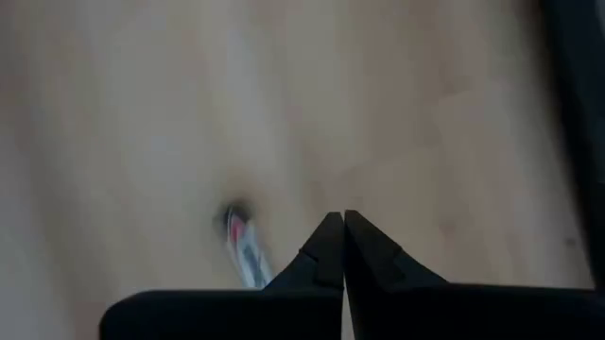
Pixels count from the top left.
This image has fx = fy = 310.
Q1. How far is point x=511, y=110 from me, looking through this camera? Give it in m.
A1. 0.151

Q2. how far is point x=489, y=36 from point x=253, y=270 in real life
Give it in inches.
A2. 6.5

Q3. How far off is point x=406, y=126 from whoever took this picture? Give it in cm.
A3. 15.3

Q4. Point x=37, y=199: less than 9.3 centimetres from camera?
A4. No.

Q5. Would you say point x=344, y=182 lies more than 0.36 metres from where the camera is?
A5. No.

